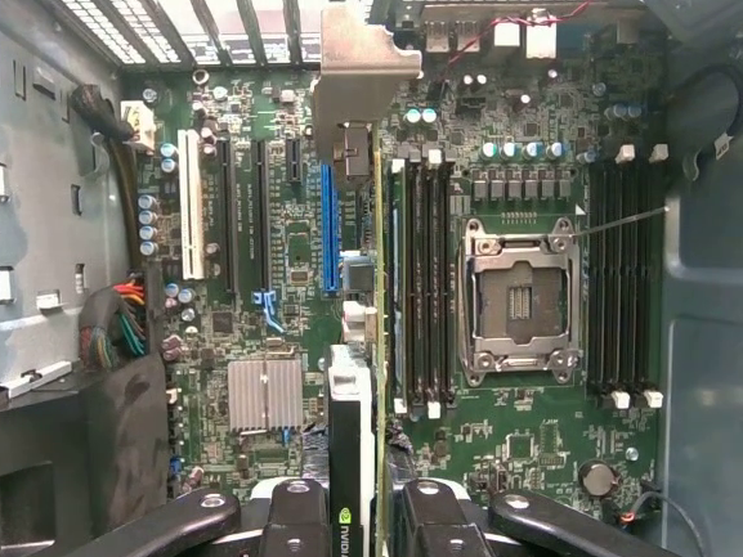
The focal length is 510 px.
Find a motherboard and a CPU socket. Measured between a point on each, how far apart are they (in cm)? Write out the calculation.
Motherboard: at (518, 359), depth: about 31.1 cm
CPU socket: at (518, 291), depth: about 31.0 cm
Difference across the image: about 4.2 cm
Depth difference = 31.1 - 31.0 = 0.1 cm
Distance = sqrt(difference across the image^2 + depth difference^2) = sqrt(4.2^2 + 0.1^2) = 4.2 cm
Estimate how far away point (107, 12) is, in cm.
22.7
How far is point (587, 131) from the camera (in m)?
0.307
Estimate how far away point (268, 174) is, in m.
0.301
